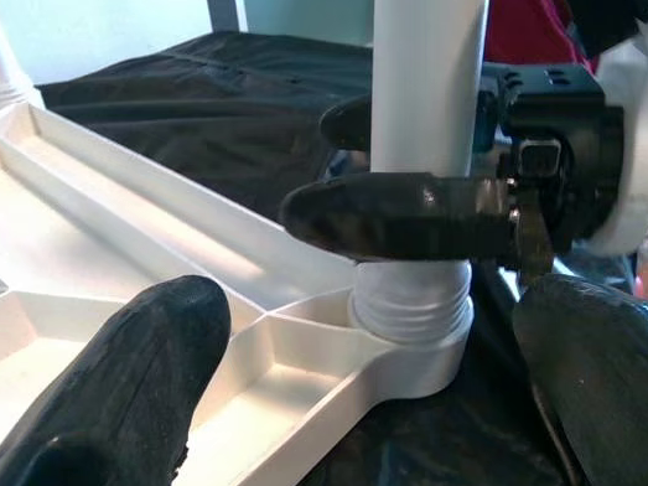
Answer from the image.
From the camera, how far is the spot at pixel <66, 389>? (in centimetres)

6.1 centimetres

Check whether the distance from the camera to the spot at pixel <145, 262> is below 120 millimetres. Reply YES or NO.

NO

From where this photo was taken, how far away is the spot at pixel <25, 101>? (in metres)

0.433 metres

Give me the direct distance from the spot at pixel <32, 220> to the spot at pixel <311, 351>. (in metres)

0.220 metres

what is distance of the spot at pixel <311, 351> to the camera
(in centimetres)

19.7 centimetres

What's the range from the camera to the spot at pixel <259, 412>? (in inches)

7.3 inches

